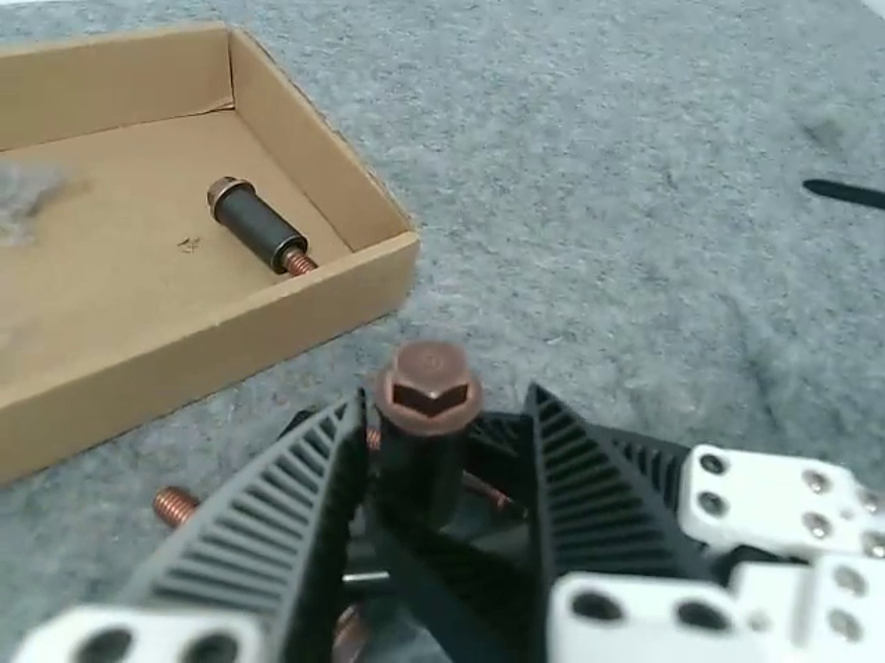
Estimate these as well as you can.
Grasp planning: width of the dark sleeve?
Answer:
Somewhere near 0.016 m.
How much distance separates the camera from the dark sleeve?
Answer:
The depth is 0.115 m.
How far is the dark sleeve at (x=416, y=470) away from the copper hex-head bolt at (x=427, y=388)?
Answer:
Roughly 0.018 m in a straight line.
